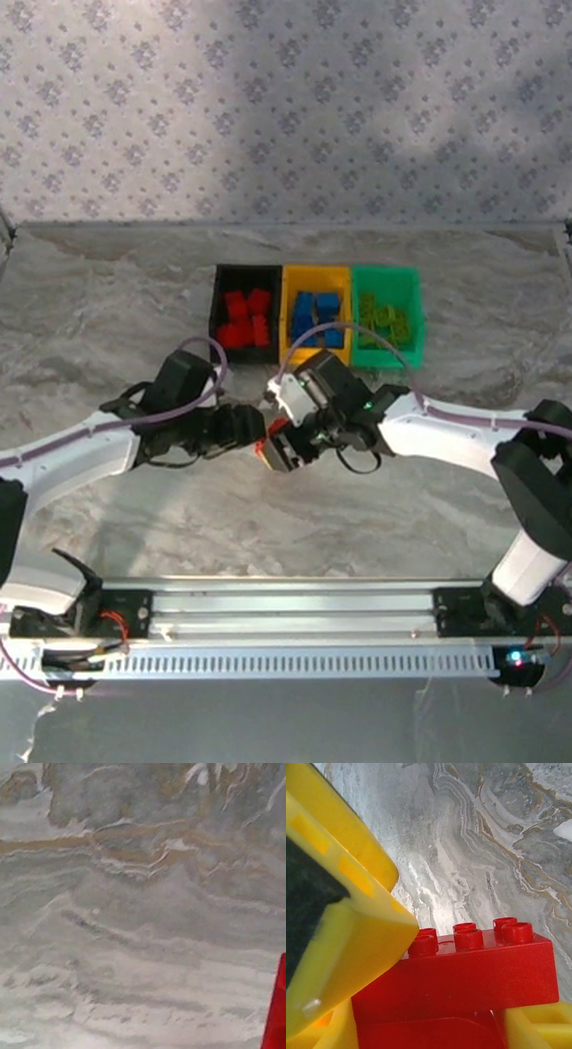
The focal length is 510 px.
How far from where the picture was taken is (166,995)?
6.06 inches

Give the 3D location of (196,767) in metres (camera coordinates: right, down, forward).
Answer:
(0.016, -0.041, 0.155)

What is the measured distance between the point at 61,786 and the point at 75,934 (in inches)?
1.47

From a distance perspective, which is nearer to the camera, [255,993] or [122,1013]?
[122,1013]

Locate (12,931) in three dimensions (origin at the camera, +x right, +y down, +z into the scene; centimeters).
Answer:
(-3.1, 0.7, 13.2)

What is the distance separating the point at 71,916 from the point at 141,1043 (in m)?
0.043

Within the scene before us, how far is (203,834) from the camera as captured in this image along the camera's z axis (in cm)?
15.8

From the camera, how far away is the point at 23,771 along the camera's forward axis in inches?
5.19

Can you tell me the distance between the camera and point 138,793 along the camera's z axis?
14.7 centimetres

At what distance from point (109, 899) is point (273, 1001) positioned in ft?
0.181

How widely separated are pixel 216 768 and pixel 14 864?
0.067 meters

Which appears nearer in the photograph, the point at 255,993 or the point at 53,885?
the point at 53,885

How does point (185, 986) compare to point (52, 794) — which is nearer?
point (52, 794)

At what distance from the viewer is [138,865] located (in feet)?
0.484

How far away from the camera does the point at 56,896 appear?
0.449 ft

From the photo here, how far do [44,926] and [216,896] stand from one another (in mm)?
55

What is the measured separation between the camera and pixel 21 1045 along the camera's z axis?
0.134 metres

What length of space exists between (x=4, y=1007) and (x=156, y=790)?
0.071 meters

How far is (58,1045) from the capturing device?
0.455ft

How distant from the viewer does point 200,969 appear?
0.159 metres

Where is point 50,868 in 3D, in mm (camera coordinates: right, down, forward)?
(-23, -9, 136)
